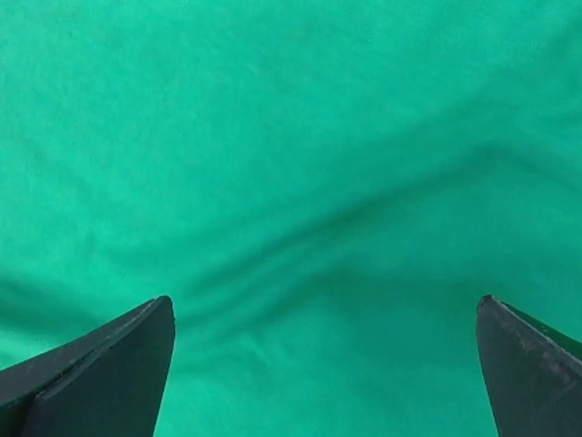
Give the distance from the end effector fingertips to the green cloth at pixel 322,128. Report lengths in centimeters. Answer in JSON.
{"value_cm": 6.7}
